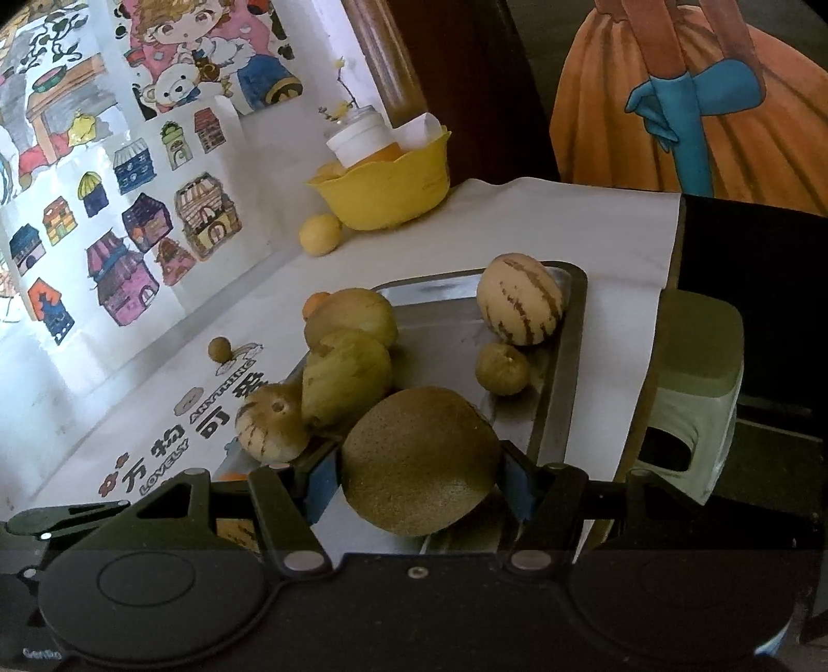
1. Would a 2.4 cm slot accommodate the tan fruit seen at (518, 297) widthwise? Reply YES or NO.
NO
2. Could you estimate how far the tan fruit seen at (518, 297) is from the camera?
20.8 cm
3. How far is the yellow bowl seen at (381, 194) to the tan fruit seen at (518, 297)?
31.3 cm
